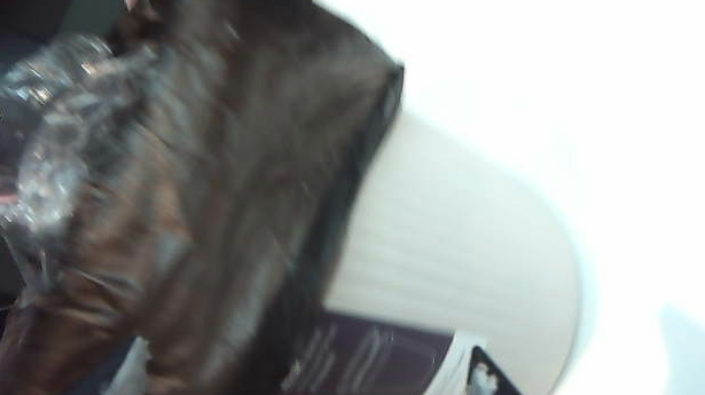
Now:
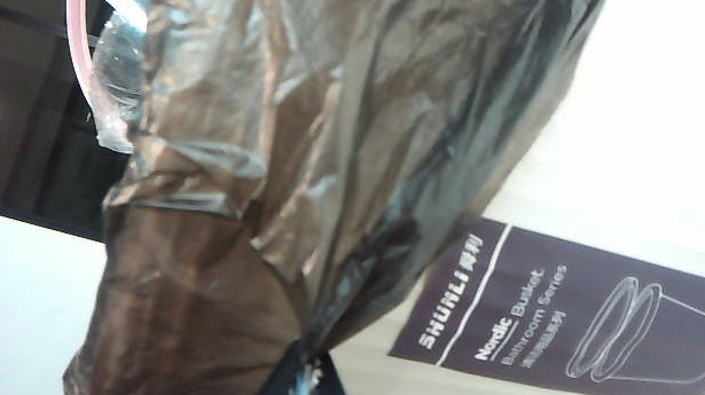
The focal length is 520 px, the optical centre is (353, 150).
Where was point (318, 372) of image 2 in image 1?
on the gripper
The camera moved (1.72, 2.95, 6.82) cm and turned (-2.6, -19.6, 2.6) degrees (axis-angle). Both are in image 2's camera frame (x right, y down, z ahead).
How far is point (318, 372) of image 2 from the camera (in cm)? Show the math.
Same point in image 1: it moves with the camera, so can't triangulate
Depth ≈ 8.4 cm
